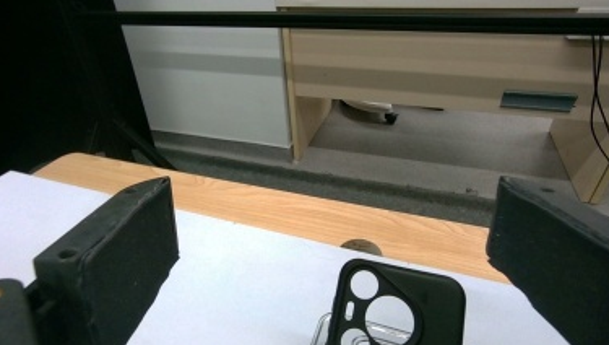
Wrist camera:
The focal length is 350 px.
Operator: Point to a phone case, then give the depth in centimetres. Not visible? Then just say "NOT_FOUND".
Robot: x=397, y=319, 21.5 cm
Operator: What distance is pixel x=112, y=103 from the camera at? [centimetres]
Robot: 147.5
